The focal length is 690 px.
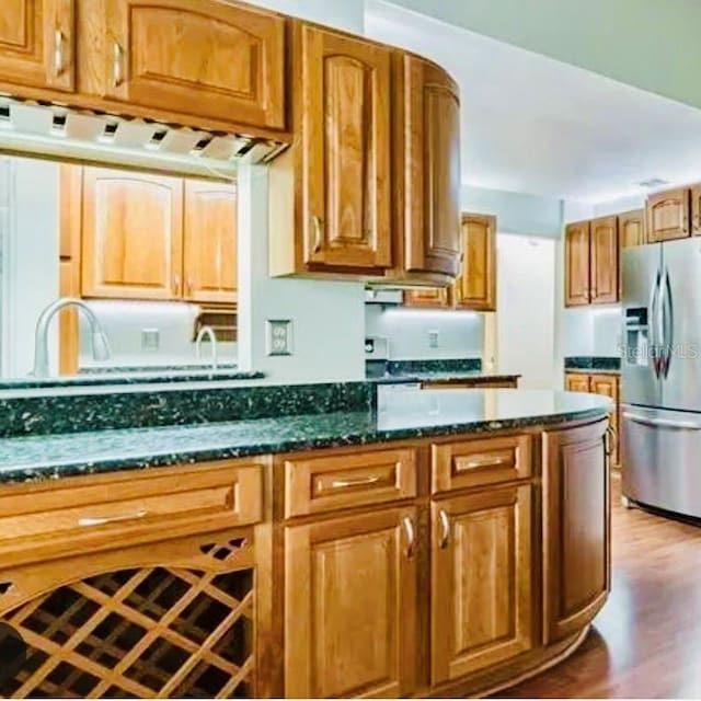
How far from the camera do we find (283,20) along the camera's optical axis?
2.16m

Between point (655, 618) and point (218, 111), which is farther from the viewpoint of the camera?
point (655, 618)

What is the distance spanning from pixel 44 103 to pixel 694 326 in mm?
3742

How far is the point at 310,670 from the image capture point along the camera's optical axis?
5.94 ft

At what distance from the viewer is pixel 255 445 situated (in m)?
1.73

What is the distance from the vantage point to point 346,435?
6.12ft

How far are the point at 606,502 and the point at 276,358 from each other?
137 centimetres

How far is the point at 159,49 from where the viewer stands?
193cm

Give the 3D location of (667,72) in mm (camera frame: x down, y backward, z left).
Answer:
(-1405, -3486, -1605)

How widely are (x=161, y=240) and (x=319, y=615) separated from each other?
1.83m

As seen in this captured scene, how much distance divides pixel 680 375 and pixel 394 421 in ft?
9.08

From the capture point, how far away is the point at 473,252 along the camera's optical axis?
18.6ft

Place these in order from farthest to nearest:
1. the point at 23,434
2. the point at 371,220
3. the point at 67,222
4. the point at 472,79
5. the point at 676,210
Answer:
the point at 676,210, the point at 472,79, the point at 67,222, the point at 371,220, the point at 23,434

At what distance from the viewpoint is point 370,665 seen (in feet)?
6.27

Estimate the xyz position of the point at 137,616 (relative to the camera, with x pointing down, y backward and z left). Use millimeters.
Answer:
(623, -1616, 500)

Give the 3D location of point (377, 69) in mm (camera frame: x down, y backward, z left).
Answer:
(-941, -2309, -90)

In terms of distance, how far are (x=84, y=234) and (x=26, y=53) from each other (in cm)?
114

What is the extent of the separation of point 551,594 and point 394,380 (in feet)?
8.91

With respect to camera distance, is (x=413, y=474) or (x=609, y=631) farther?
(x=609, y=631)

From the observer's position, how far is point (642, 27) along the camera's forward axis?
11.0 ft

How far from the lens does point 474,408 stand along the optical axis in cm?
253

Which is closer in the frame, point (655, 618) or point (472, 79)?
point (655, 618)

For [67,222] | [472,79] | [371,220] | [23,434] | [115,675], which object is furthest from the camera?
[472,79]
